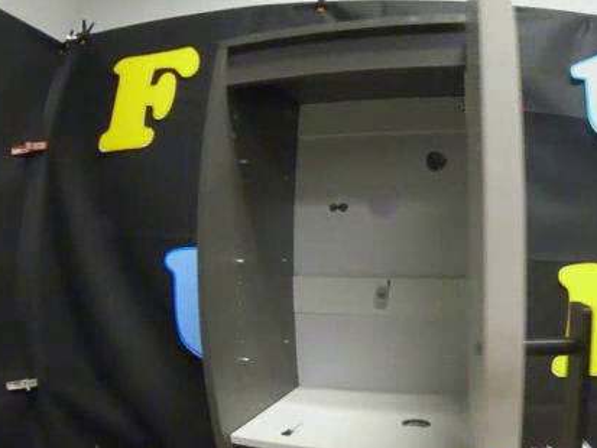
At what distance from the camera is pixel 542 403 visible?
0.894 meters

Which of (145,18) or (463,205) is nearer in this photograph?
(463,205)

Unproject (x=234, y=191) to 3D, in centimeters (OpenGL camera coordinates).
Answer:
(-9.5, 5.4, -69.5)

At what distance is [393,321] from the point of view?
0.745 meters

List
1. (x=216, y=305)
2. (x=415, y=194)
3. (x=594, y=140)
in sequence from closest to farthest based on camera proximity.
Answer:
(x=216, y=305)
(x=415, y=194)
(x=594, y=140)

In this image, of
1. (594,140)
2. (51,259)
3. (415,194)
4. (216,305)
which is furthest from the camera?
(51,259)

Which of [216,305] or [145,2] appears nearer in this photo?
[216,305]

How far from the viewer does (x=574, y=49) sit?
3.134ft

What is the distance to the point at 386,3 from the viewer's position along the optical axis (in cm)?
105.1

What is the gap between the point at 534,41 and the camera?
0.985 meters

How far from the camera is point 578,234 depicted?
0.907m

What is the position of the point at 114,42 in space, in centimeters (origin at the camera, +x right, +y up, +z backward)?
(-59.3, 60.7, -125.7)

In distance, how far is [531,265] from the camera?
932mm

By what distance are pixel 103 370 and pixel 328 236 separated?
2.472ft

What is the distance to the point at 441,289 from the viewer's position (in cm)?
71.9

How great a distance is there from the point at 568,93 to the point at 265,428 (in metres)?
1.022

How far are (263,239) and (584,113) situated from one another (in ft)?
2.611

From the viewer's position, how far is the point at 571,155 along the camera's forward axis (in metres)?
0.930

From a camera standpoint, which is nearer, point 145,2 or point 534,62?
point 534,62

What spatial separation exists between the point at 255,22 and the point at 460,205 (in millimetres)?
807

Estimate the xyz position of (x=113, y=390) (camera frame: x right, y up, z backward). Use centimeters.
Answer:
(-50.9, -45.8, -109.4)

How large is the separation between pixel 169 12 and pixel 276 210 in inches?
36.34

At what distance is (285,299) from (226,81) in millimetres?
410
